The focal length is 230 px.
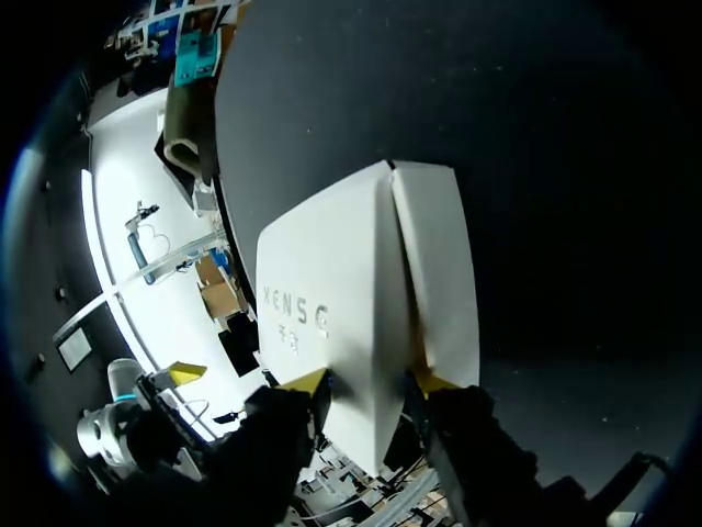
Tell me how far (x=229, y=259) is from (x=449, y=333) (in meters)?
1.43

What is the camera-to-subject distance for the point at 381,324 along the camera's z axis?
0.09 metres

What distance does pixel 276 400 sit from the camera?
71 millimetres

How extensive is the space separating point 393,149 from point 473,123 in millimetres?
49

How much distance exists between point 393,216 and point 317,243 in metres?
0.05

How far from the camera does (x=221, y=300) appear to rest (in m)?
1.51

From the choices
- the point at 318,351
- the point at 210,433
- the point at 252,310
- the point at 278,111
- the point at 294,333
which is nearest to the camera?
the point at 318,351

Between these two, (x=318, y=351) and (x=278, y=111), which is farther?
(x=278, y=111)

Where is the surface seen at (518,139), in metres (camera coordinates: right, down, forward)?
(0.059, -0.054, 0.062)

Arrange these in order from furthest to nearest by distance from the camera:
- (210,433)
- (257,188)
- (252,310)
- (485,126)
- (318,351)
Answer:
(210,433) → (252,310) → (257,188) → (318,351) → (485,126)

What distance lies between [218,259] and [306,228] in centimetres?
166.4

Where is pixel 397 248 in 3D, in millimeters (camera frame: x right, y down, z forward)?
(12, -12, 88)

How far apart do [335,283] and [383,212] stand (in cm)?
4.1

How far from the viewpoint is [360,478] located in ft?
9.85

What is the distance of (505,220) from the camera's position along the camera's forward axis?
82 mm

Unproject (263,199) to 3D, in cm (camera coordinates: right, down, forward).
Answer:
(-15.2, -12.1, 30.3)

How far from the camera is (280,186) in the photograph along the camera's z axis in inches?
9.46

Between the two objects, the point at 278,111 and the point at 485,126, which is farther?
the point at 278,111

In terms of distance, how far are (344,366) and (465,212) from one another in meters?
0.09

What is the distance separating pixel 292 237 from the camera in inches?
5.79

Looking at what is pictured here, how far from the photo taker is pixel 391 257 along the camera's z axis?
8.7 cm

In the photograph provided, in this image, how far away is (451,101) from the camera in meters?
0.07

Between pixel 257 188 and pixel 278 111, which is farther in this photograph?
pixel 257 188
